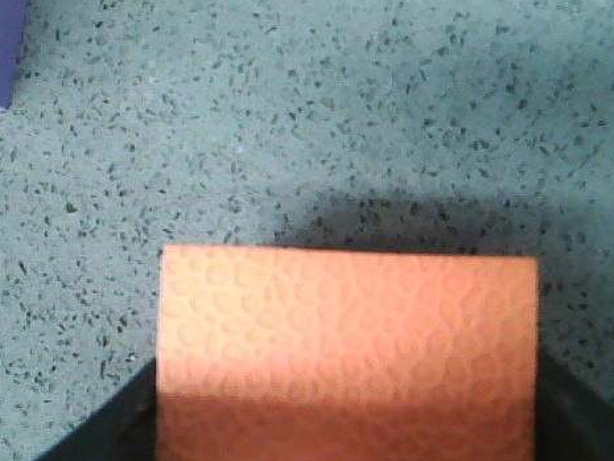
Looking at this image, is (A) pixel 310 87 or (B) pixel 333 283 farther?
(A) pixel 310 87

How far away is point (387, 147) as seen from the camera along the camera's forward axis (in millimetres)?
175

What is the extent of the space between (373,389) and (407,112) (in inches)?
3.94

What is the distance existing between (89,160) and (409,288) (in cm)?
12.7

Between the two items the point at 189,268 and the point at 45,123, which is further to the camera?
the point at 45,123

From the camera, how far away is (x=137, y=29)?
19.5cm

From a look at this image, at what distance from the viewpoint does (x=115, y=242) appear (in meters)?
0.19

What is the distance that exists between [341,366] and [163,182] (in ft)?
0.36

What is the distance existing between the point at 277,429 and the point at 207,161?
0.11 meters

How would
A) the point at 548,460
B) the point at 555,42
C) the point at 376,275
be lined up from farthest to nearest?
the point at 555,42 → the point at 376,275 → the point at 548,460

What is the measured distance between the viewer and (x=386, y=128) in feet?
0.58

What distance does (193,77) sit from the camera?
0.623ft

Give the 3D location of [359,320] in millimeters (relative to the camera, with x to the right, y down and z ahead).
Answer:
(8, 13, 95)

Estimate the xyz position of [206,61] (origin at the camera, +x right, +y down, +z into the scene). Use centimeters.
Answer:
(-2.9, -4.9, 19.0)

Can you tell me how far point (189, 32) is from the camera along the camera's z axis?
0.630 ft

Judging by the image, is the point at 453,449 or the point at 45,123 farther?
the point at 45,123

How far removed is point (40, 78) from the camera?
199mm

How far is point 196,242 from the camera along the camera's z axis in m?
0.18

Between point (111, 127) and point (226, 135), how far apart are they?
3.5cm

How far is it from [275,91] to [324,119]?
0.055ft

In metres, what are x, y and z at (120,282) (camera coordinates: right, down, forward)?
(-0.052, 0.014, 0.185)

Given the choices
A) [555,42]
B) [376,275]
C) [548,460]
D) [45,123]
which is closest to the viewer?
[548,460]

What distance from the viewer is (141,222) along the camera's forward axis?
0.19 metres
